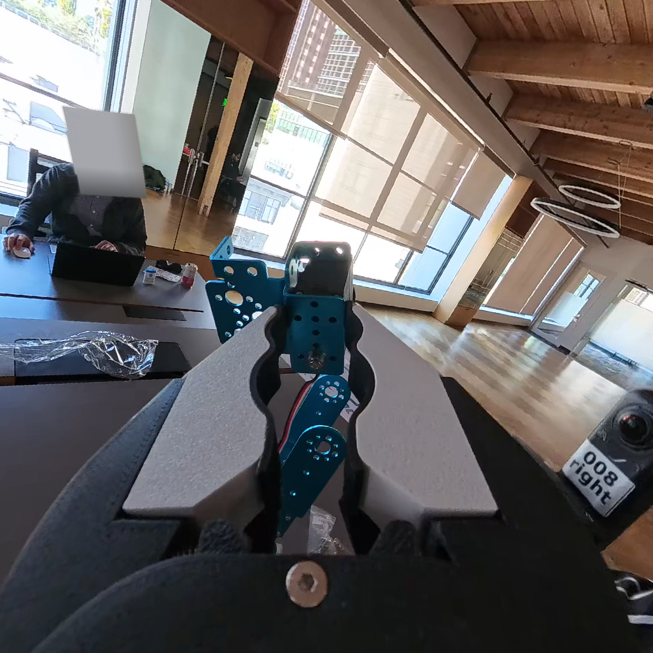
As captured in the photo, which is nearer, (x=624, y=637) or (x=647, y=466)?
(x=624, y=637)

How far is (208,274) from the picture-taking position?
330.6 cm

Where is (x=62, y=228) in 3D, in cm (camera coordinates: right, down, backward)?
(-142.7, -51.7, -185.6)

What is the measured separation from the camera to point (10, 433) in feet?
1.307

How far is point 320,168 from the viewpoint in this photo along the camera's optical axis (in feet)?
13.826

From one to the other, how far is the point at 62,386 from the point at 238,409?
54.8 centimetres

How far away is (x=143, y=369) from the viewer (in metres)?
0.588

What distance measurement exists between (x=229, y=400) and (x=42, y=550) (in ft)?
0.140

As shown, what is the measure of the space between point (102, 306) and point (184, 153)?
177.9 centimetres

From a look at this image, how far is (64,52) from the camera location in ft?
8.275

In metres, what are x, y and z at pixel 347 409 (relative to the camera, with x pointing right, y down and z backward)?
(0.038, 0.179, -0.733)

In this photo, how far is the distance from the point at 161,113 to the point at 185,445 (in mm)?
3065

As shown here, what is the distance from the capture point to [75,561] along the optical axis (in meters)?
0.054

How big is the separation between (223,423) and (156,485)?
0.73 inches

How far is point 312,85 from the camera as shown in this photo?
3564 millimetres

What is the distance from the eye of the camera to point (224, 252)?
0.483 feet

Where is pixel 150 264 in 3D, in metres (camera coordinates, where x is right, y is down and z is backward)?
(-1.008, -0.339, -1.964)

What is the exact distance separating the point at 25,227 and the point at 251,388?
2.124 meters

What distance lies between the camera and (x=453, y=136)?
504.3 cm
